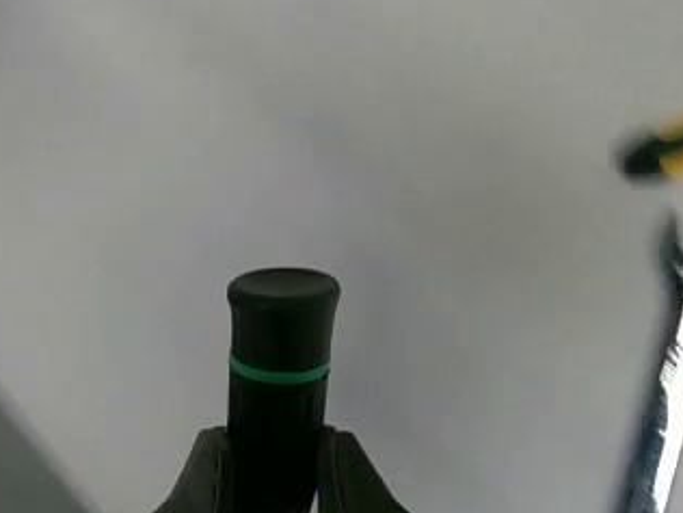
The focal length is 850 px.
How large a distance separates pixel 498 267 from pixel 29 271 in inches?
6.78

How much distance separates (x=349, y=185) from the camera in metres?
0.27

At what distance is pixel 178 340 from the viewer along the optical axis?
0.29 metres

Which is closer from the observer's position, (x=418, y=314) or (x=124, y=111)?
(x=418, y=314)

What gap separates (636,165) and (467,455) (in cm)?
9.7

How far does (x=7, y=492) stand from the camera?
321 mm

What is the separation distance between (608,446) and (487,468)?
0.116 ft

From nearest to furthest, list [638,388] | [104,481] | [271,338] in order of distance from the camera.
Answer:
1. [271,338]
2. [638,388]
3. [104,481]

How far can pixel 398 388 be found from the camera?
265 mm

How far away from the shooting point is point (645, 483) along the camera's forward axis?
9.48 inches

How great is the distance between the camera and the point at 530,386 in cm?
25.3

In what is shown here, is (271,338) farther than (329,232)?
No

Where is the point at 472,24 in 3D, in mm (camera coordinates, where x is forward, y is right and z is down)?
(263, 39, -69)

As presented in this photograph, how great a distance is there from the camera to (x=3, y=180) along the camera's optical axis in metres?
0.32

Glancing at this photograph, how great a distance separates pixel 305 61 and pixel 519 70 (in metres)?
0.07

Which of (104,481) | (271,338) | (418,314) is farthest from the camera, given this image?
(104,481)

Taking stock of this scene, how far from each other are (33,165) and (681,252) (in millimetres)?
223

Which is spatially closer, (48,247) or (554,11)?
(554,11)

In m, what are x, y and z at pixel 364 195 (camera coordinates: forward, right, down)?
(0.271, 0.007, -0.019)

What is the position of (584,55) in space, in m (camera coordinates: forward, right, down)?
(0.253, 0.069, -0.057)

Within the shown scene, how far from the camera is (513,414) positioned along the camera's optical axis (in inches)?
9.99

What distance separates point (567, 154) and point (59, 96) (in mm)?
180

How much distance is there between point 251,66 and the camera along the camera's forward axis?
0.28 m
